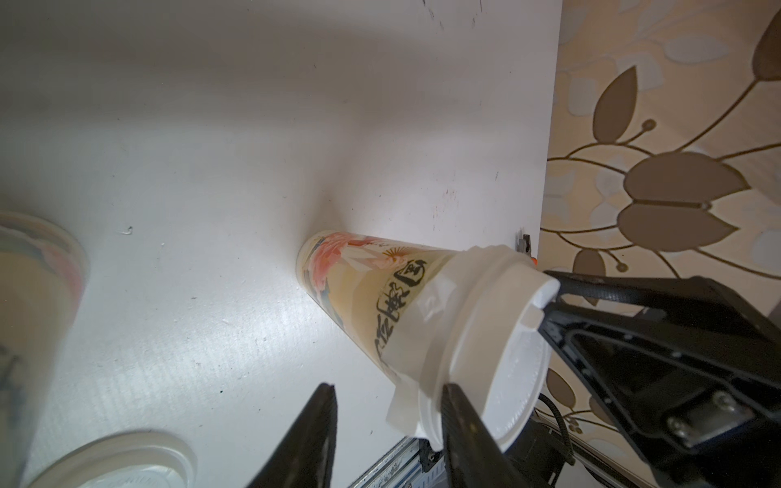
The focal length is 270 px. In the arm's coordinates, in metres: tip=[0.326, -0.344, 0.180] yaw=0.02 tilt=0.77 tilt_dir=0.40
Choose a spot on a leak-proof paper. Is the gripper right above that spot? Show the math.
Leak-proof paper: at (427, 305)
Spot straight below the gripper: (251, 280)
Error right in the image ≈ 0.025 m
Error up in the image ≈ 0.023 m, after correcting for the viewing angle (in raw pixels, the point is below the landing spot)
Image right, in the arm's axes = (cos(yaw), sin(yaw)) = (cos(0.02), sin(0.02)) = (1.000, 0.020)
Image up, in the arm's axes = (-sin(yaw), cos(yaw)) = (-0.020, 1.000)
Move = error right × image right + error up × image up = 0.025 × (1.000, 0.020) + 0.023 × (-0.020, 1.000) = (0.025, 0.024) m
New position = tip + move = (0.326, -0.344) + (0.025, 0.024) = (0.351, -0.320) m
Distance to move = √(0.025² + 0.024²) = 0.035 m
Lined up (within 0.02 m)? 0.035 ≥ 0.02, so no
